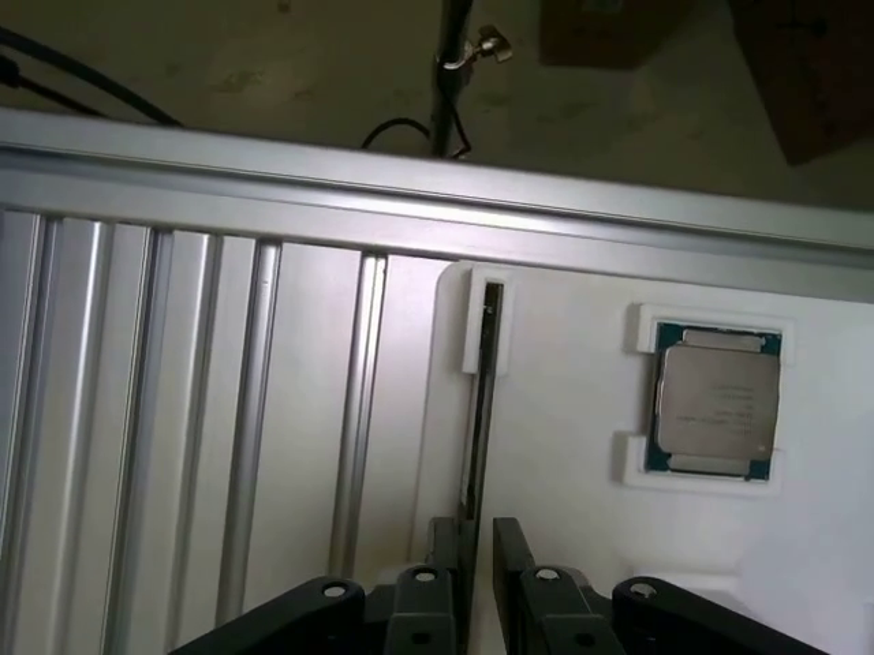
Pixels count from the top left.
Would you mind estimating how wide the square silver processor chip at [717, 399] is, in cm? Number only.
4.2
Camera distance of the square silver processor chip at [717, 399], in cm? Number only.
18.3
